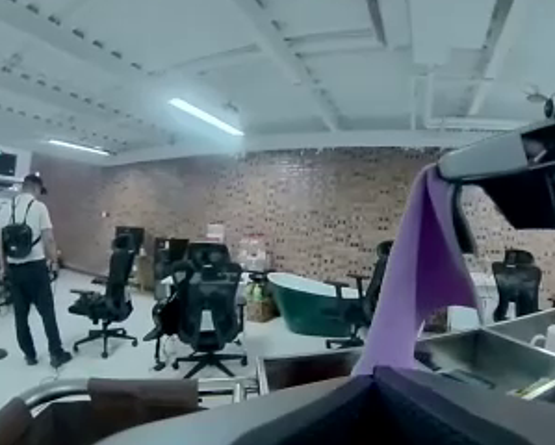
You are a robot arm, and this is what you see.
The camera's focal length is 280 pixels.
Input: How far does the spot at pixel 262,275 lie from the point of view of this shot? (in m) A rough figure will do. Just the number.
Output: 3.83
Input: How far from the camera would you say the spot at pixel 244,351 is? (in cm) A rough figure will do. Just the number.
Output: 277
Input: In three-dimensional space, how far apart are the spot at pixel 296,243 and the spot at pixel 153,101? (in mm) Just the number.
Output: 2686
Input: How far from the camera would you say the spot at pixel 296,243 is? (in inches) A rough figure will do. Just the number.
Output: 156
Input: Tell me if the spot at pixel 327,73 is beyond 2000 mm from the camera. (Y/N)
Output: Y
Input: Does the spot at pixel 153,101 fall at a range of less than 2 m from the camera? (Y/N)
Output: N
